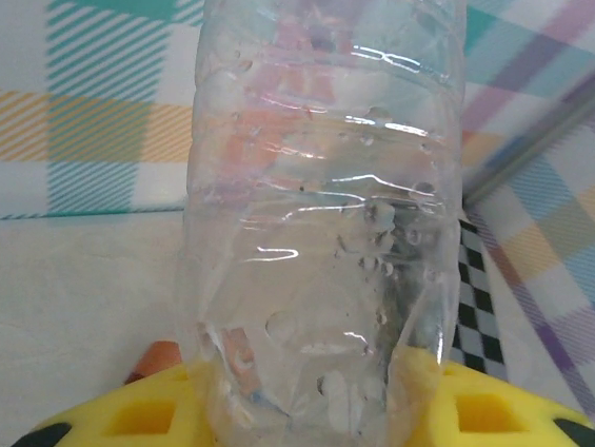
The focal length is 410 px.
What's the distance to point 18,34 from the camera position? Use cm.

Roughly 30.2 centimetres

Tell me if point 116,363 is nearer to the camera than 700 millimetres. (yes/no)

Yes

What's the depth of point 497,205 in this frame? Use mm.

Roughly 857 millimetres

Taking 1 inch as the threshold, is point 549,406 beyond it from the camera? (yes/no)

Yes

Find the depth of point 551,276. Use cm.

Roughly 77.5 centimetres

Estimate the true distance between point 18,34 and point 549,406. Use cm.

Roughly 37.9 centimetres

